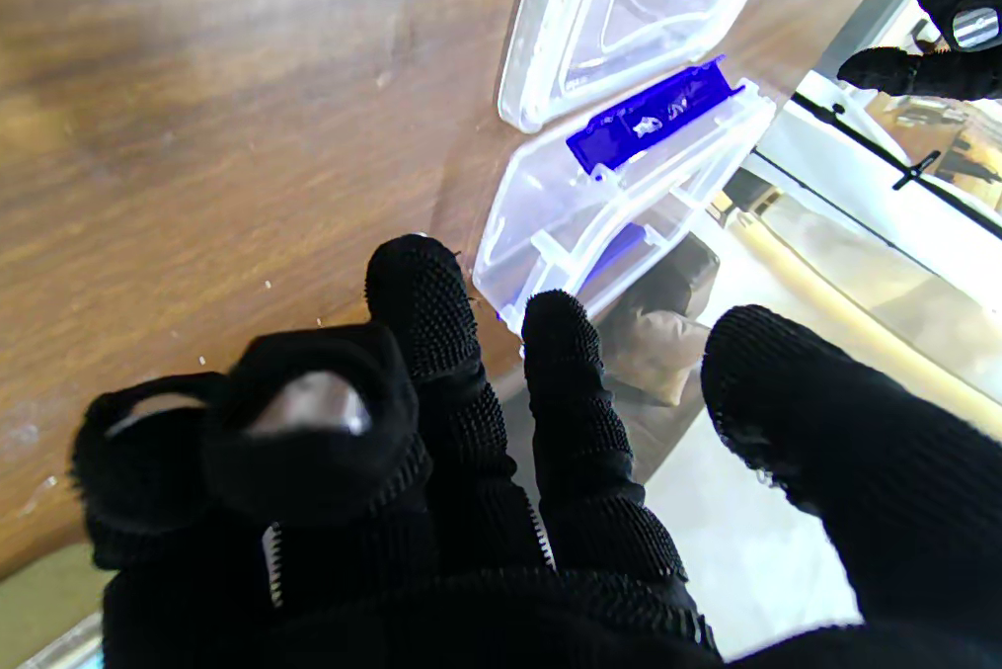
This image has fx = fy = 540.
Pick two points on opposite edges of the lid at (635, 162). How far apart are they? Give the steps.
Real size ≈ 19.7 cm
Opposite edges: (484, 297), (727, 82)
Size in pixels = √((727 − 484)² + (297 − 82)²) = 324 px
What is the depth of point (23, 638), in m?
0.202
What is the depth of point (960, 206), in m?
1.002
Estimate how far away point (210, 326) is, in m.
0.200
